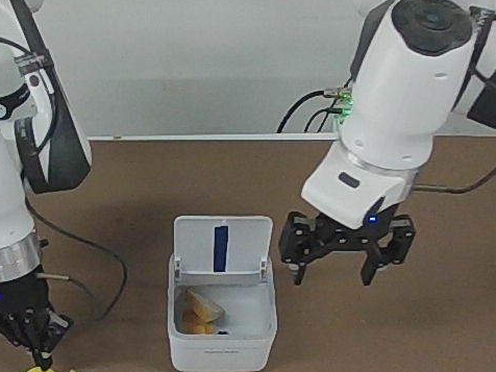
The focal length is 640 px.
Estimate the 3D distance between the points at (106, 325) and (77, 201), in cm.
26.2
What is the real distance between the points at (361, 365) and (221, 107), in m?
1.240
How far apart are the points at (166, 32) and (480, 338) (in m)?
1.213
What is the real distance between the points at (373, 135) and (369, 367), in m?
0.485
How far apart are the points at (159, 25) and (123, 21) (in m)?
0.100
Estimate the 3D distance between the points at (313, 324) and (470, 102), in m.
0.482
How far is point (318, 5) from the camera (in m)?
1.733
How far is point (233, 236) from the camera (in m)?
0.889
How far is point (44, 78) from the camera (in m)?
0.790
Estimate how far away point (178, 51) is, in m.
1.837
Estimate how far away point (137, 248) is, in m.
1.090
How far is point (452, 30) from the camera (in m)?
0.512
